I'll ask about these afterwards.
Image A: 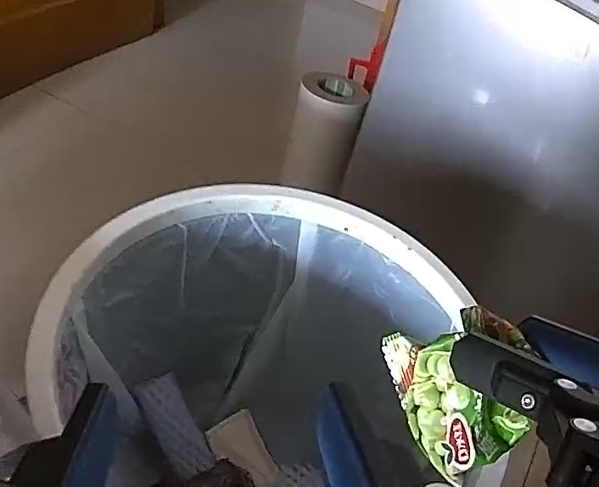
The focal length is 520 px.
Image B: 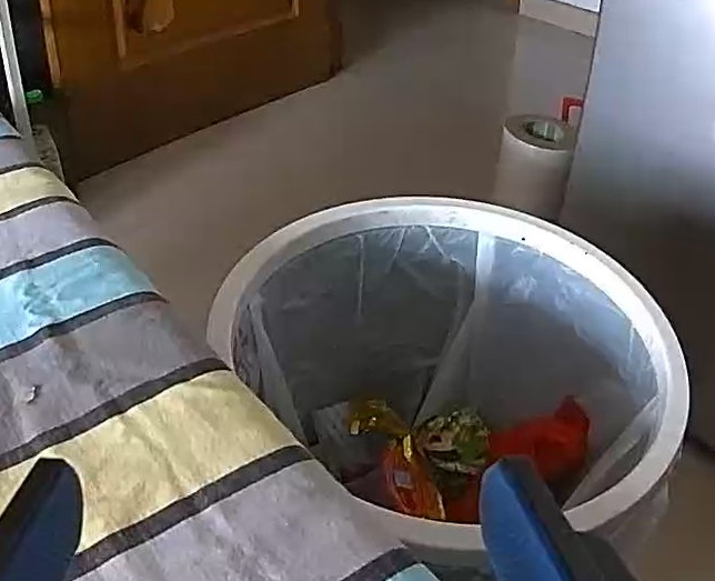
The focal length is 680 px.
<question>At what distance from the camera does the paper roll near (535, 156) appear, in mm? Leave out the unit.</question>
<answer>985</answer>
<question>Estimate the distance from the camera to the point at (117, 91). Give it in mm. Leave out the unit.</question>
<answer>1282</answer>
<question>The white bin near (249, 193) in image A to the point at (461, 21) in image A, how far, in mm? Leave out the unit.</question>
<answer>432</answer>
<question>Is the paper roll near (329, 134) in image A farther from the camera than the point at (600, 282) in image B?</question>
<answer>Yes.</answer>
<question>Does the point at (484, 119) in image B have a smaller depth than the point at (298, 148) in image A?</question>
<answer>No.</answer>
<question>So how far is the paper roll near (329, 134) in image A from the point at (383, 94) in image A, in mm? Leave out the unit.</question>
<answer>240</answer>
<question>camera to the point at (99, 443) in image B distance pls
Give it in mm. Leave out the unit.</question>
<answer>215</answer>
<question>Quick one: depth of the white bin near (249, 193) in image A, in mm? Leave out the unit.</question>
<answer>318</answer>
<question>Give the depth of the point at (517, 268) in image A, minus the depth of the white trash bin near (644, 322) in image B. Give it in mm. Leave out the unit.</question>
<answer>369</answer>
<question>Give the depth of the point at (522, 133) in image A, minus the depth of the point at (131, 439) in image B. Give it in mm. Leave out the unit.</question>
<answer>399</answer>
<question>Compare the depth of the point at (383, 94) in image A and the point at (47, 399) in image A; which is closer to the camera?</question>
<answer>point at (47, 399) in image A</answer>
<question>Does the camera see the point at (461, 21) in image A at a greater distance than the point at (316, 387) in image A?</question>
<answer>Yes.</answer>
